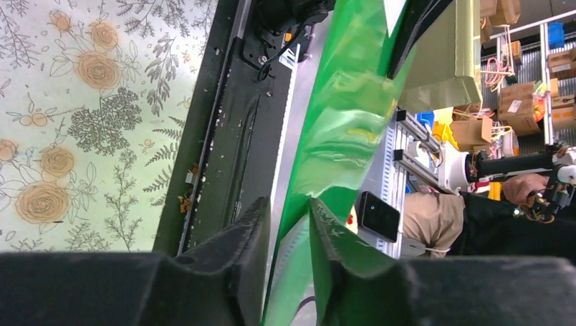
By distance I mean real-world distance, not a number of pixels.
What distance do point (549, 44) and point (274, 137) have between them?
434.7 centimetres

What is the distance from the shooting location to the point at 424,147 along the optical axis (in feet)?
3.04

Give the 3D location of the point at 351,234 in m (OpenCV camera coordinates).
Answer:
(0.020, 0.023, 0.096)

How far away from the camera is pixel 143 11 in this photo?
1.232 feet

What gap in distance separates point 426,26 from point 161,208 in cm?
33.3

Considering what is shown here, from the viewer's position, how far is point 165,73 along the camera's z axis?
39.0cm

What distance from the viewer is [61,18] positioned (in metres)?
0.32

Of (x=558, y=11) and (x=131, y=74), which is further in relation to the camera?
(x=558, y=11)

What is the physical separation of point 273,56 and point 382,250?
499 millimetres

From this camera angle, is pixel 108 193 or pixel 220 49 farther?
pixel 220 49

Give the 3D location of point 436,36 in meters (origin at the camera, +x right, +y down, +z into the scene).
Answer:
(0.338, -0.288, 0.691)

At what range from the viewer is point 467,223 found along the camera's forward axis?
0.97 metres

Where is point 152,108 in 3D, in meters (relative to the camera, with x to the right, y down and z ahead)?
(-0.164, -0.066, 0.375)

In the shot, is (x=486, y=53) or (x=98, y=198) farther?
(x=486, y=53)

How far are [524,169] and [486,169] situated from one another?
0.313ft

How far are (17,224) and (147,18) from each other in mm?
263

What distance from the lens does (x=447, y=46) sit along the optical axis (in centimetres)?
67.1

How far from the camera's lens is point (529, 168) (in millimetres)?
872

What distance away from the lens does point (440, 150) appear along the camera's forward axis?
98.2 cm

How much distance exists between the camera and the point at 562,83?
3.20m

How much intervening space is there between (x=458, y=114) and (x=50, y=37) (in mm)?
3555

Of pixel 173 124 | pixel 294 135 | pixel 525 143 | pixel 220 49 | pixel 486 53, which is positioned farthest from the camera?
pixel 486 53

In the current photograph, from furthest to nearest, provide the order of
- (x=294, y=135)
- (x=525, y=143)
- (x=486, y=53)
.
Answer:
1. (x=486, y=53)
2. (x=525, y=143)
3. (x=294, y=135)
